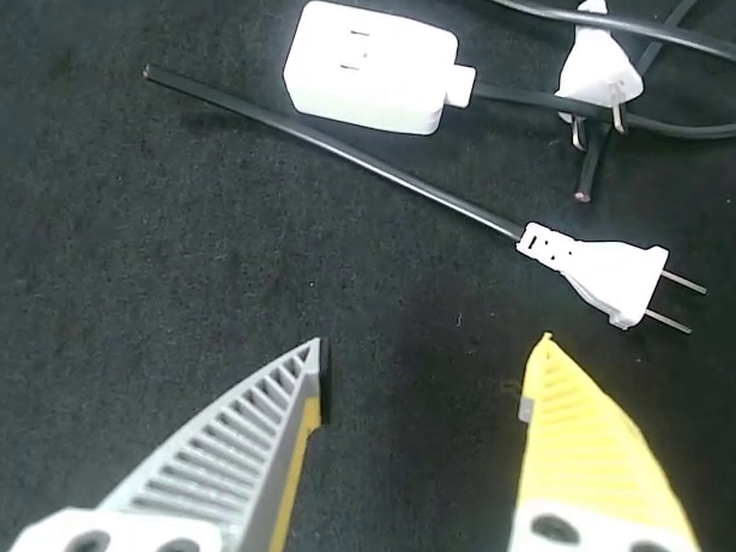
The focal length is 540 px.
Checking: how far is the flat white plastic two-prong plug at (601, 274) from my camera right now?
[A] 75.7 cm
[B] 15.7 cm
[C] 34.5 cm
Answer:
B
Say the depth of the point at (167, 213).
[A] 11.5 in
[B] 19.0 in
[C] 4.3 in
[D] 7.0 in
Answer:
D
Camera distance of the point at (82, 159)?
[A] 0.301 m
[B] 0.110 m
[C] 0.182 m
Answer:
C
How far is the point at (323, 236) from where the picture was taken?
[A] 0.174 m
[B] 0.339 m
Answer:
A
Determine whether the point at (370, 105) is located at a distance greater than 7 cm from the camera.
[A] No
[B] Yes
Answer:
B
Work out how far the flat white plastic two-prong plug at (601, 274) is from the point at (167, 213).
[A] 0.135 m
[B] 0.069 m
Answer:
A
